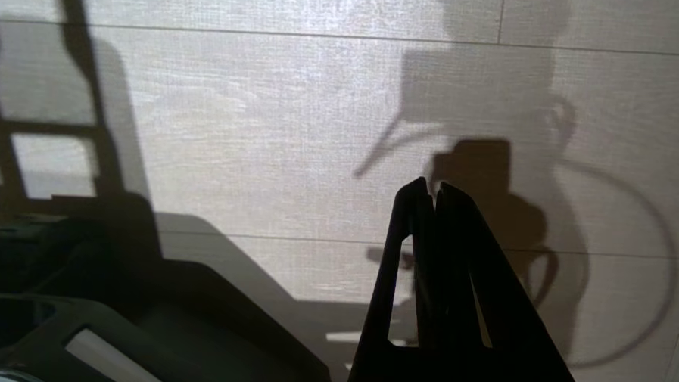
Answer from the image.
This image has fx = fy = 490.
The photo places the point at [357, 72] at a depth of 441 mm.
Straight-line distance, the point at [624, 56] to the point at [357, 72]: 233 mm.
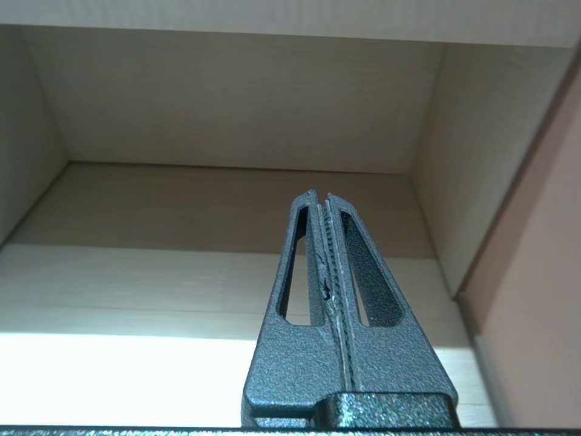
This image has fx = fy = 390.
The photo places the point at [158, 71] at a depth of 1109 mm.
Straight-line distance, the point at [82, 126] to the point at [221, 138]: 434 mm.
